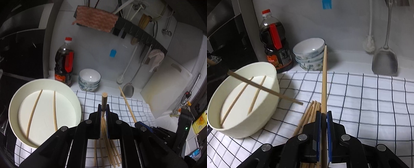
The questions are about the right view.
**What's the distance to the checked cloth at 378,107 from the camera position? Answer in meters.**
0.256 m

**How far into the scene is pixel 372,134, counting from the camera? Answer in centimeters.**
20.9 cm

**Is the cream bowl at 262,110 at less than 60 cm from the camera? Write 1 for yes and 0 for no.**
1

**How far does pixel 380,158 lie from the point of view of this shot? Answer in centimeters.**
4.8 cm

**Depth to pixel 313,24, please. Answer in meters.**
0.395 m

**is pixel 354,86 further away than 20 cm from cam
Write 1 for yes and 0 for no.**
1

